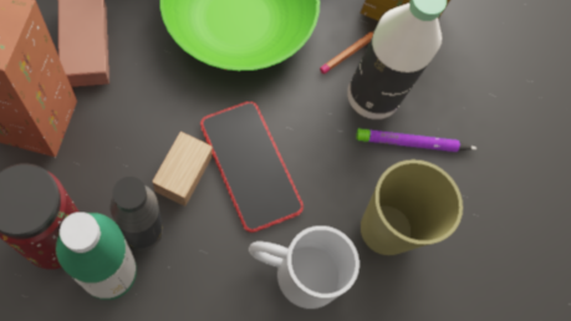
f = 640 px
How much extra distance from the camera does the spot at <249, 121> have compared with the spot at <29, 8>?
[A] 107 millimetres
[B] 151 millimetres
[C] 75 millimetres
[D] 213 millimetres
[D]
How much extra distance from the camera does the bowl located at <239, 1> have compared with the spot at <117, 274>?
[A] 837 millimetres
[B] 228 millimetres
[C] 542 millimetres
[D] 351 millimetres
[B]
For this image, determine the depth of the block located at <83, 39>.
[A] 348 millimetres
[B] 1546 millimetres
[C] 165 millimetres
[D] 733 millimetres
[D]
